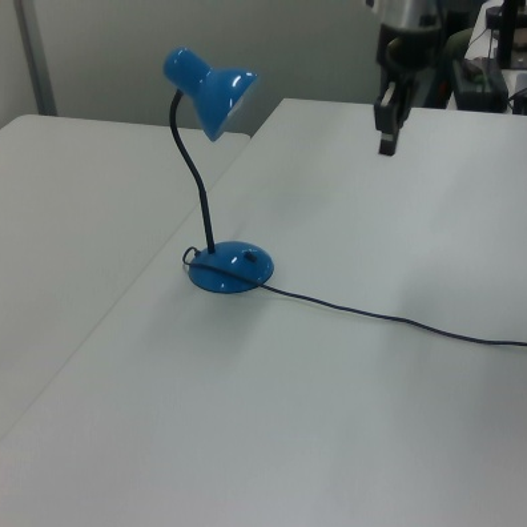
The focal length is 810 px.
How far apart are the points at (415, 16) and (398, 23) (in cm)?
2.3
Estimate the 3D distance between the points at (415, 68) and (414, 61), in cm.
0.9
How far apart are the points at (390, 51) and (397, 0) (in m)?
0.065
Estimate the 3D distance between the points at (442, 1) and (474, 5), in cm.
3.9
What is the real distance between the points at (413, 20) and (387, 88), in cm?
9.3
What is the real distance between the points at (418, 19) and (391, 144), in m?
0.183
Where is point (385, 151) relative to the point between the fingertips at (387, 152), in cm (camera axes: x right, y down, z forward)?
-0.7, 0.1, -1.5
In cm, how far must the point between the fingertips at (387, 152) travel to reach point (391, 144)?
2.0
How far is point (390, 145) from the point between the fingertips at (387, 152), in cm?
2.4
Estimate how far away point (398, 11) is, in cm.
102.2
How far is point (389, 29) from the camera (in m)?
1.068
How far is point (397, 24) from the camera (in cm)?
103.1
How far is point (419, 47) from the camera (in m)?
1.048
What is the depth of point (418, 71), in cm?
106.7
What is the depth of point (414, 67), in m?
1.062
